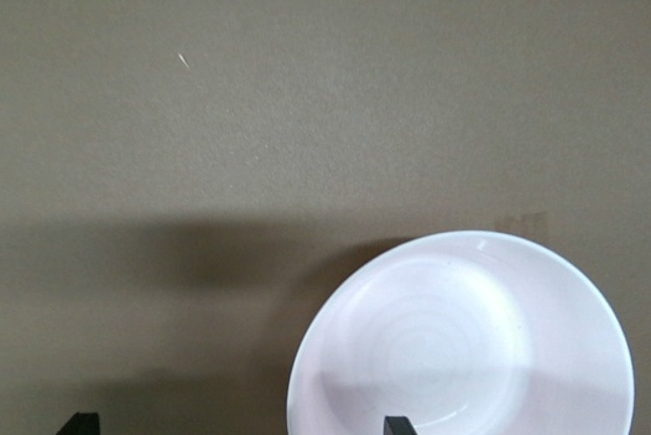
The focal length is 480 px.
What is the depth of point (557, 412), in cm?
18.9
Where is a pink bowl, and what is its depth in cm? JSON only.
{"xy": [467, 350], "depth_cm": 20.5}
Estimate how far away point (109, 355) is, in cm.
20.0
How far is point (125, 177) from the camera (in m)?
0.19
